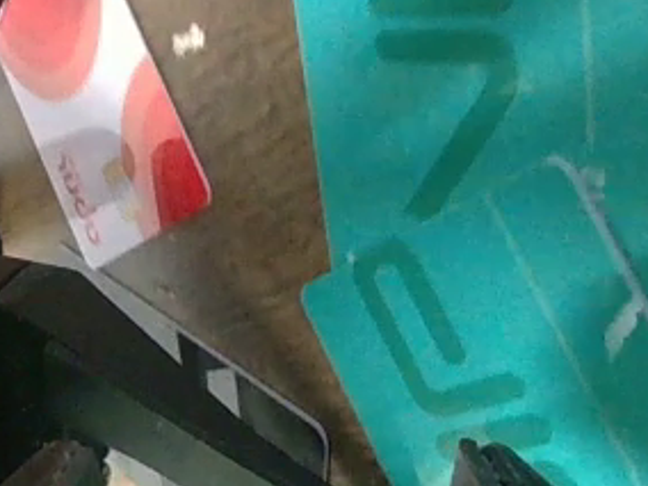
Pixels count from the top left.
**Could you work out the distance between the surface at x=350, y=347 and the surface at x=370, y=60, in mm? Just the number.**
44

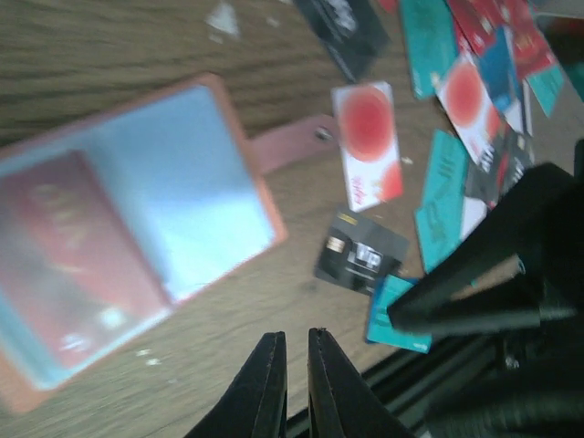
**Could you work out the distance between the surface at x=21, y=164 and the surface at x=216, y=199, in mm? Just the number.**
86

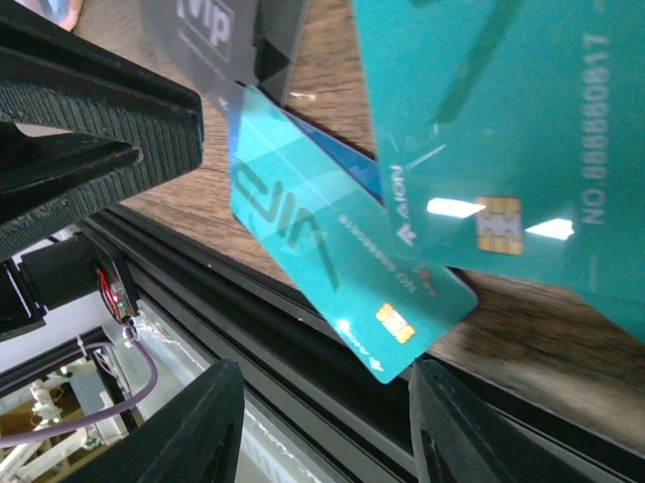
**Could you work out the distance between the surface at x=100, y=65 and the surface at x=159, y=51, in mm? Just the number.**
66

